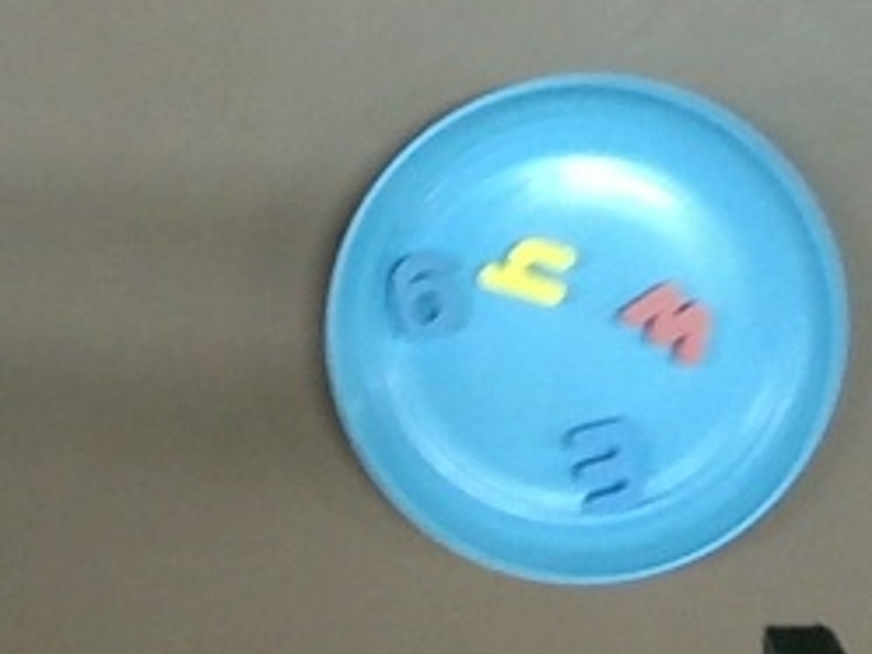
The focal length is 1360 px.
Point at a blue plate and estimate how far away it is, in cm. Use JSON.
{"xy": [583, 309], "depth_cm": 53.6}
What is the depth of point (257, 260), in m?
0.541
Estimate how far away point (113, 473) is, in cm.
54.7
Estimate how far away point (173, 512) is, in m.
0.548
